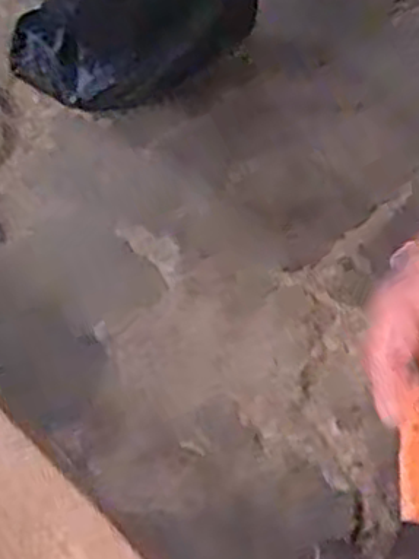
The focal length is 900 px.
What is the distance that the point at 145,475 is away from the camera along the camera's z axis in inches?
20.39

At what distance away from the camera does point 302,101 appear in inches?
26.53

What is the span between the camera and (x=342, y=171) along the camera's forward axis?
0.632 m

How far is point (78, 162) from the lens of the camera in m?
0.669

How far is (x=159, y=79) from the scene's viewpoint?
67.0 cm

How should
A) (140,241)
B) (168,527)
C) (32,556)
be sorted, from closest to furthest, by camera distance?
(32,556) → (168,527) → (140,241)

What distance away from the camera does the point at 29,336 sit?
0.576 meters

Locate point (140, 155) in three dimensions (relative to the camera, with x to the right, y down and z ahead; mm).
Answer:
(-50, -91, 657)

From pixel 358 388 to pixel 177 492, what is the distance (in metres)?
0.120

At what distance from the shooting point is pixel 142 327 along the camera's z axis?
1.898ft

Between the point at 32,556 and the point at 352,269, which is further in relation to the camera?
the point at 352,269

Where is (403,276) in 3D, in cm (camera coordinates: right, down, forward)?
(6.9, -0.1, 31.7)

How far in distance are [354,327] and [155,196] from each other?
0.575 ft

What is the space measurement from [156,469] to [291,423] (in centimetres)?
8.0

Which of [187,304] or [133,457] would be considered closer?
[133,457]

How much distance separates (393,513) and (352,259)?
6.65 inches

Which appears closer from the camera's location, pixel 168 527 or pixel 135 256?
pixel 168 527

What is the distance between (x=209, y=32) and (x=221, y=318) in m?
0.224

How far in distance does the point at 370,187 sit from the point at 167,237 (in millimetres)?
145

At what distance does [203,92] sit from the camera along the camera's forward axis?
68.2 centimetres

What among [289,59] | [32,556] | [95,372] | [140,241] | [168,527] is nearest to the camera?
[32,556]

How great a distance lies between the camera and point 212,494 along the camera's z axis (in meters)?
0.515

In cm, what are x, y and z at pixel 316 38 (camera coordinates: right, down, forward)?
(8.6, -19.5, 71.1)
